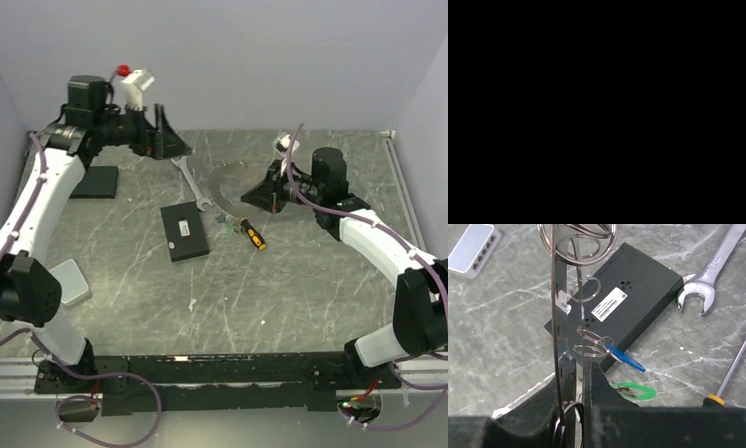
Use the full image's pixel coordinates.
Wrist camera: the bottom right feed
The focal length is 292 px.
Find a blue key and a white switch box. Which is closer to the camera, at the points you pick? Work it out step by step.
Blue key: pixel (627, 358), depth ≈ 34.7 cm
White switch box: pixel (472, 240), depth ≈ 52.7 cm
Compare the depths: 34.7 < 52.7
Closer: blue key
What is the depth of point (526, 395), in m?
0.39
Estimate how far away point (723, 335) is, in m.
0.32
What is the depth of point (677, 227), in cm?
40.1
